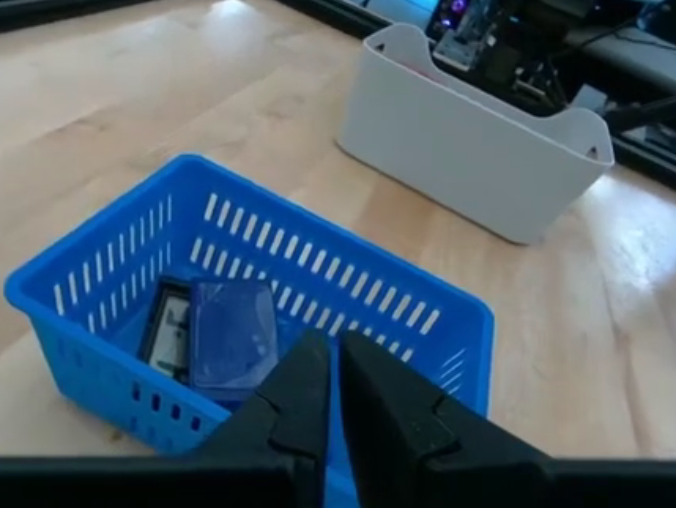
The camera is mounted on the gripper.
How far from the camera would you say the spot at pixel x=298, y=41 is, in mm? 598
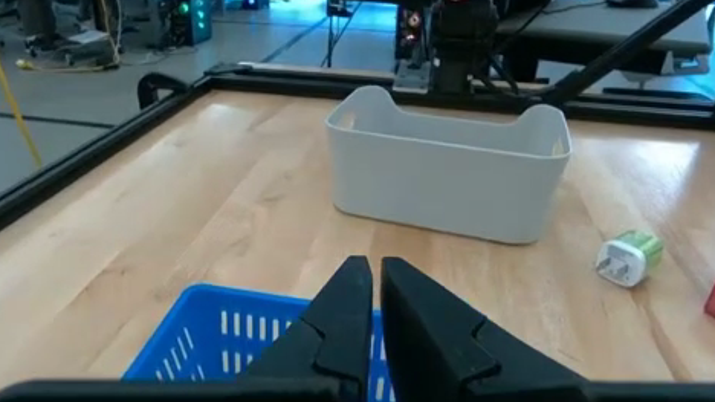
How far from the camera would you say the spot at pixel x=654, y=5 is, in mm? 1206
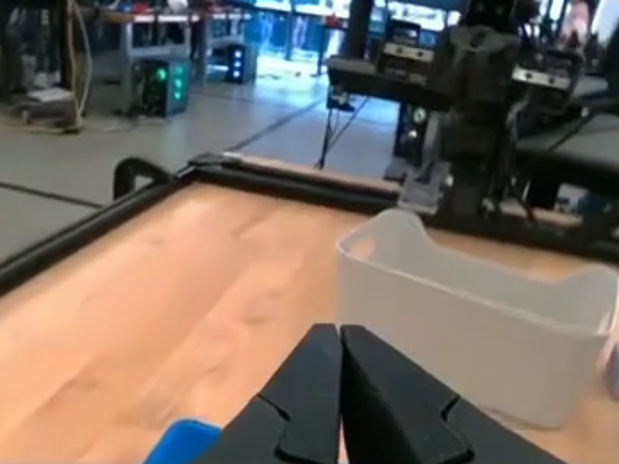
How far from the camera would you say the spot at pixel x=88, y=86 is, in mm? 3892
